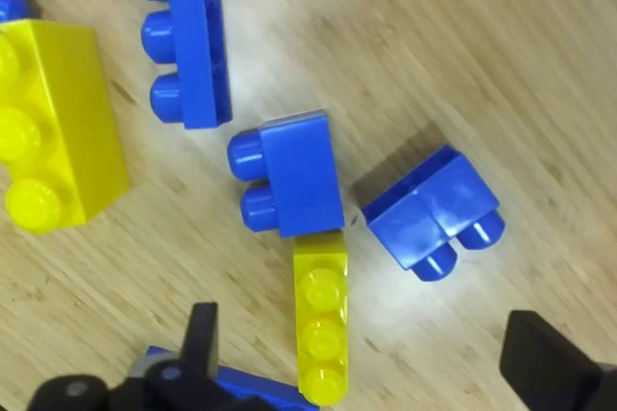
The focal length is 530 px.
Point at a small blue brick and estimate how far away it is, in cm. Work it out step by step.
Position in the image: (280, 153)
Opposite edges: (274, 120), (295, 236)
Size in the image = √((295 - 274)² + (236 - 120)²) = 118 px
True size ≈ 6.5 cm
Distance = focal length · true size / size in the image = 530 · 6.5 / 118 = 29.2 cm
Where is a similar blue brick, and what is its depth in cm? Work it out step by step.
Position in the image: (437, 207)
Opposite edges: (390, 253), (484, 183)
Size in the image = √((484 - 390)² + (253 - 183)²) = 117 px
True size ≈ 6.2 cm
Distance = focal length · true size / size in the image = 530 · 6.2 / 117 = 28.1 cm
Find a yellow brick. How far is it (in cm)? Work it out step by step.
Position in the image: (318, 252)
Opposite edges: (295, 318), (346, 318)
Size in the image = 346 - 295 = 51 px
True size ≈ 3.0 cm
Distance = focal length · true size / size in the image = 530 · 3.0 / 51 = 31.2 cm
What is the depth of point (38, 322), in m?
0.370
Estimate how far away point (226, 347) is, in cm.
37.1
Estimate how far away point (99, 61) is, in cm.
30.0
